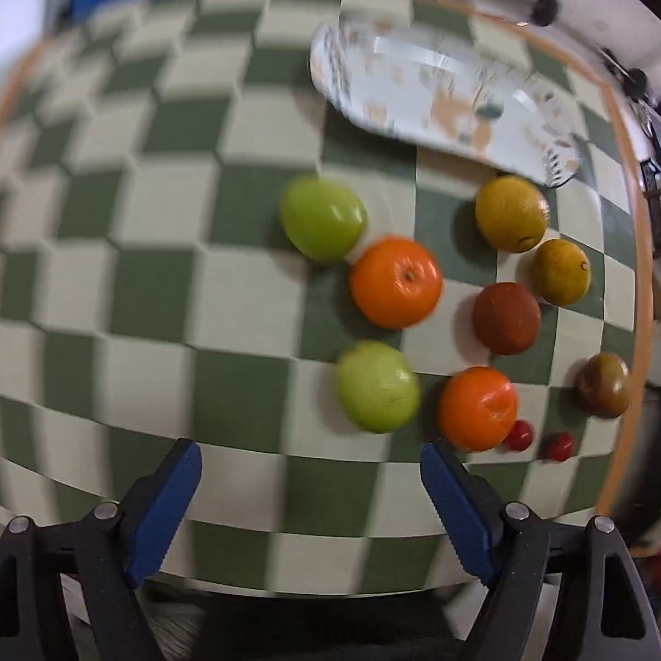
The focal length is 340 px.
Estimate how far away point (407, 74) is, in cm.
21.7
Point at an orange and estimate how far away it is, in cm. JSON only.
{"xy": [396, 281], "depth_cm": 19.6}
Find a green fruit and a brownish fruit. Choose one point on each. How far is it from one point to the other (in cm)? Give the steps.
Green fruit: at (378, 388), depth: about 20.3 cm
Brownish fruit: at (505, 316), depth: about 21.1 cm
Gap in the image plane: about 10.9 cm
Depth gap = 21.1 - 20.3 = 0.8 cm
Total distance = sqrt(gap in the image plane^2 + depth gap^2) = sqrt(10.9^2 + 0.8^2) = 10.9 cm
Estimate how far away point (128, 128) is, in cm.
21.9
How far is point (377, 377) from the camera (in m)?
0.20
